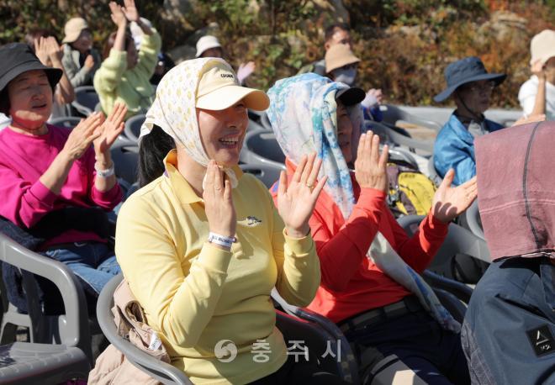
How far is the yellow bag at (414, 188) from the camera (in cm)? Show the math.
Opposite edges: (395, 161), (395, 216)
Physical span ~ 30.1 cm
Span in the image = 216 - 161 = 55 px
Focal length ~ 760 px
Distance = focal length * physical span / span in the image = 760 * 30.1 / 55 = 415.9 cm
